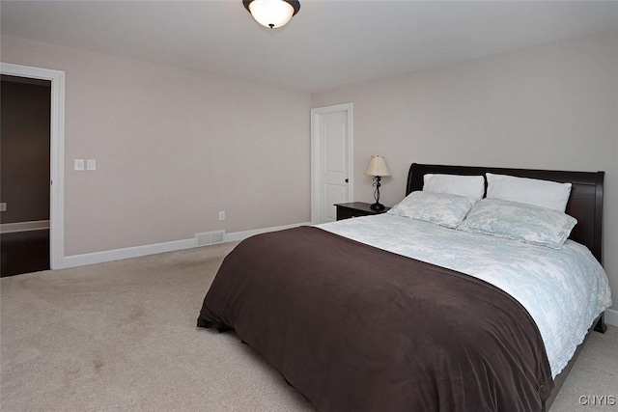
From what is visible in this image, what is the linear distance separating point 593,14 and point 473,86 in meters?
1.13

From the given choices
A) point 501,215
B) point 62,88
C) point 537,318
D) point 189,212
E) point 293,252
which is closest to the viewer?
point 537,318

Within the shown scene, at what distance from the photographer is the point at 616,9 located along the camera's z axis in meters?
2.25

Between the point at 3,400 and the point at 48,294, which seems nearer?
the point at 3,400

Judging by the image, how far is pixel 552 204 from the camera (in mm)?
2607

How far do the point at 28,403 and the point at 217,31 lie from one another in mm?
2827

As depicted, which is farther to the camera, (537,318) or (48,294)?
(48,294)

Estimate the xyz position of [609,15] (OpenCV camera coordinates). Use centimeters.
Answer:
(211, -133, 234)

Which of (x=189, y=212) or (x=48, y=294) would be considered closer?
(x=48, y=294)

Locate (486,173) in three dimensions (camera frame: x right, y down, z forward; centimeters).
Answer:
(171, -32, 323)

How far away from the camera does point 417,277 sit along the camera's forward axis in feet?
5.23

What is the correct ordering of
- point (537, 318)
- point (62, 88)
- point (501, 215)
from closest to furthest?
point (537, 318), point (501, 215), point (62, 88)

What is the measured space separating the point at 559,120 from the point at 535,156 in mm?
342

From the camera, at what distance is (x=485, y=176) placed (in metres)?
3.22

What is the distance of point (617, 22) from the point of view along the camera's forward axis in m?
2.44

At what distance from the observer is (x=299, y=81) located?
15.3ft

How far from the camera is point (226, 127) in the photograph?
4.64m

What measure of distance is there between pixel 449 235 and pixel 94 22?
335 centimetres

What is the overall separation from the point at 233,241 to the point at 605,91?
428 centimetres

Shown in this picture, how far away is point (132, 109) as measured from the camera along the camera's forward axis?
3.89 m

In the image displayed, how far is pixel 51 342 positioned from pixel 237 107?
346 centimetres

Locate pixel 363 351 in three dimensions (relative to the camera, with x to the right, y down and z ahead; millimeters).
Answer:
(215, 575, 1318)

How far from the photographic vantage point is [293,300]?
174cm
